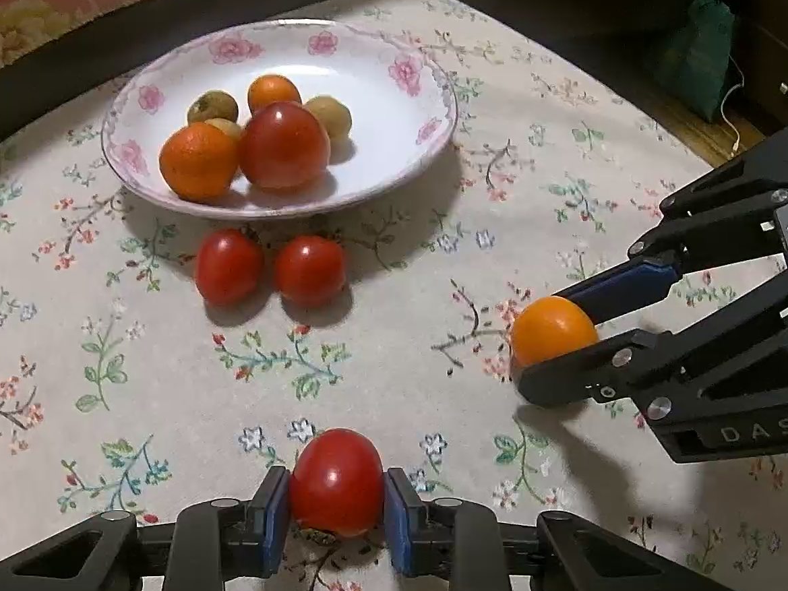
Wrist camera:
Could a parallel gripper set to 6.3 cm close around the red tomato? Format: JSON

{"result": true}

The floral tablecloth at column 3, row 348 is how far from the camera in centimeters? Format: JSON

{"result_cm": 19.0}

